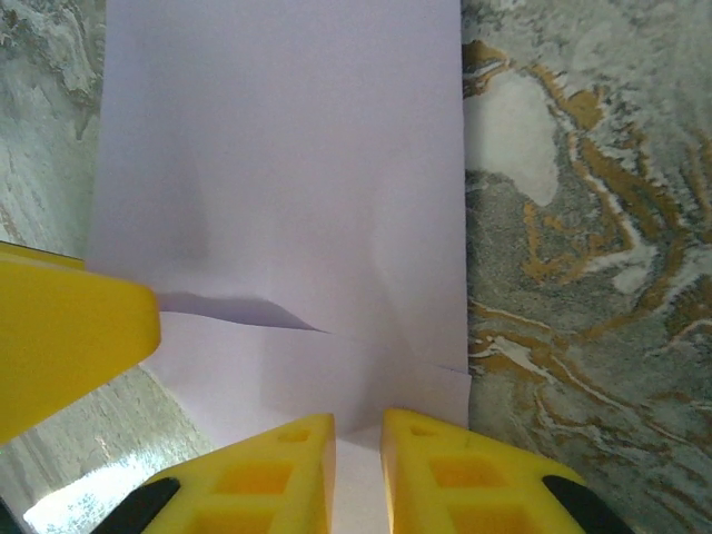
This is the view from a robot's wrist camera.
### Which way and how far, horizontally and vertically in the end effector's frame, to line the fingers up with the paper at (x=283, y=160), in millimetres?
Go 17 millimetres left and 52 millimetres up.

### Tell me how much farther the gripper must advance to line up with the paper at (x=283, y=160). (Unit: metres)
Estimated 0.027 metres.

